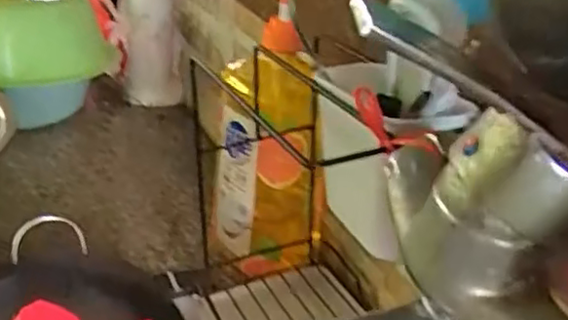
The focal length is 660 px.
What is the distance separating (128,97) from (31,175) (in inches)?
12.58

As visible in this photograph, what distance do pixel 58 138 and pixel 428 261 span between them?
2.473 feet

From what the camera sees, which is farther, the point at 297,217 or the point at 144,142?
the point at 144,142

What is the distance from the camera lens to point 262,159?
0.624 metres

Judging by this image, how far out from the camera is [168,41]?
3.560ft

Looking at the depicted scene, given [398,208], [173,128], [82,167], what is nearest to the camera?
[398,208]

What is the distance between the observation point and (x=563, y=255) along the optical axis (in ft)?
1.273

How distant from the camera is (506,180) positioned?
9.96 inches

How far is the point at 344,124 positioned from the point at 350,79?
0.119 metres

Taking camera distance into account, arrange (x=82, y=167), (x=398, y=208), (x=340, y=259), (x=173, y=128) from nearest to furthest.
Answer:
(x=398, y=208) → (x=340, y=259) → (x=82, y=167) → (x=173, y=128)

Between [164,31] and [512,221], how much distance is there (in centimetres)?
90.5

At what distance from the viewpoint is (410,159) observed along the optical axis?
34.5cm

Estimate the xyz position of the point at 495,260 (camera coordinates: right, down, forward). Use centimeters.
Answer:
(7.9, 3.8, 26.4)

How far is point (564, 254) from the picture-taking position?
38.7 cm

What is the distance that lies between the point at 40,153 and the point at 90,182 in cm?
10.8

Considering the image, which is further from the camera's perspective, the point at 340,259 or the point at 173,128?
the point at 173,128

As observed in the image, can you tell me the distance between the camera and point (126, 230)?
780mm

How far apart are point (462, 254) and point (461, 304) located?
21 mm

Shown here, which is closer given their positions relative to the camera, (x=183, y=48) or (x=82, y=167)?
(x=82, y=167)

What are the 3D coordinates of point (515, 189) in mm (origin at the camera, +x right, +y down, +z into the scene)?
(82, 11, 253)

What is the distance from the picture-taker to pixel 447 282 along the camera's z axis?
0.276m

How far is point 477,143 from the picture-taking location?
0.258 meters

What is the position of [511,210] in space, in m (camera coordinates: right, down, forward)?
(0.082, 0.018, 0.256)
